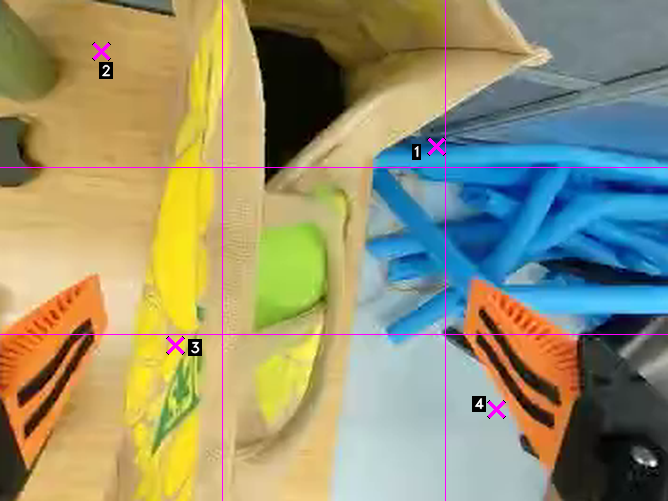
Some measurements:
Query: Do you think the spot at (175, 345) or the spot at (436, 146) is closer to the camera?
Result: the spot at (175, 345)
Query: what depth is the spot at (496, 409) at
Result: 149.4 centimeters
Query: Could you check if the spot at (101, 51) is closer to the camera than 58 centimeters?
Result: yes
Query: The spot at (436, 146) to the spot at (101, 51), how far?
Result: 90.4 centimeters
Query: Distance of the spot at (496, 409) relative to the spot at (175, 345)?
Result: 132.6 centimeters
